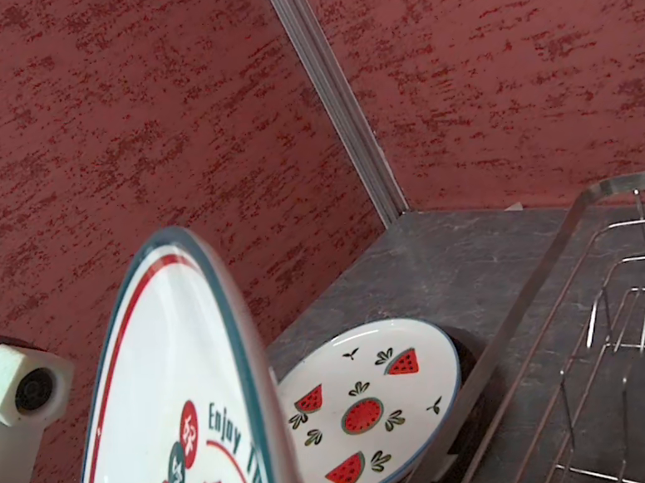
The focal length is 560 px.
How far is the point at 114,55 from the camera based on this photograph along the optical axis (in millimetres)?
701

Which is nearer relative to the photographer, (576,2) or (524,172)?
(576,2)

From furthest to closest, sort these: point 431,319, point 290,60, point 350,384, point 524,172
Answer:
point 290,60
point 524,172
point 431,319
point 350,384

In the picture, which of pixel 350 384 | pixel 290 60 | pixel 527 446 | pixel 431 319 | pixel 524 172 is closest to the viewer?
pixel 527 446

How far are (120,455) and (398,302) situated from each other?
0.511 meters

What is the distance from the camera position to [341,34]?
0.808 m

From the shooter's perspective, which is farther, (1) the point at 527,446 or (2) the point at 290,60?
(2) the point at 290,60

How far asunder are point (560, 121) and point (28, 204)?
61.3 centimetres

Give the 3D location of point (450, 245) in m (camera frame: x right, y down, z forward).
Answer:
(0.166, 0.006, 0.731)

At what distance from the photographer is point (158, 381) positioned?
0.175 m

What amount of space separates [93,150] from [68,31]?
0.132m

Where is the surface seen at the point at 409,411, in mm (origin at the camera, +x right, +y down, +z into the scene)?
(73, 135, 467)

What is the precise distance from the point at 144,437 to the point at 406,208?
30.74 inches

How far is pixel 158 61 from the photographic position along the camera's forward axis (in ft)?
2.398

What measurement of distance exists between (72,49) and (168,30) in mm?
125

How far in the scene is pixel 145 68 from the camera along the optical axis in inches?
28.45

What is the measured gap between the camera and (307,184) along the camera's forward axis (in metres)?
0.862

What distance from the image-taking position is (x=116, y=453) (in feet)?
0.649

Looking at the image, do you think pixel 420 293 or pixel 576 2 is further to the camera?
pixel 420 293

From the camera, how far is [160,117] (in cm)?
73.4

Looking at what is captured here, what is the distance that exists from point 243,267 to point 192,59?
273mm

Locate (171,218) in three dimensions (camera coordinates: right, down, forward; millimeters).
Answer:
(-202, -27, 744)

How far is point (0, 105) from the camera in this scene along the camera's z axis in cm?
63.2
